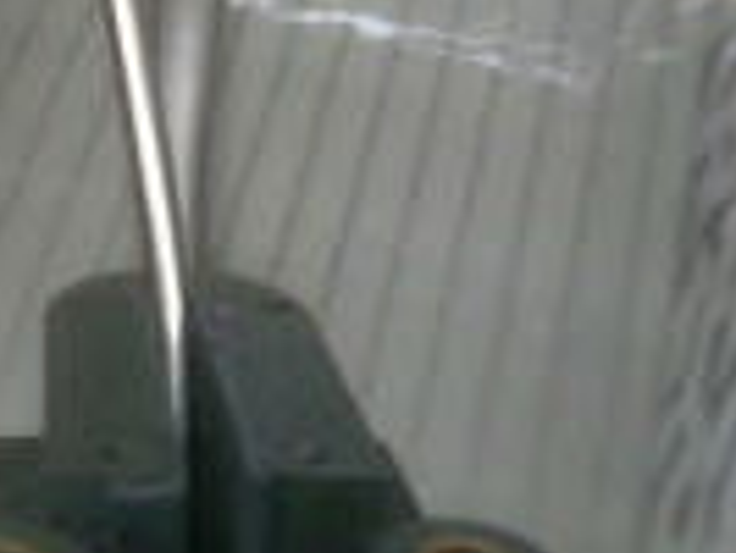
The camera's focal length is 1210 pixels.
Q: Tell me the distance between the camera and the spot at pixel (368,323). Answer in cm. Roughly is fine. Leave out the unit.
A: 22
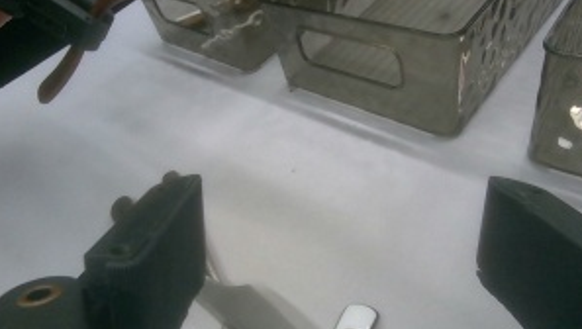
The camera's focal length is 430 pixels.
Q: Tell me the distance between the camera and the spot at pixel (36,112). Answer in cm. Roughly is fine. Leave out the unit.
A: 44
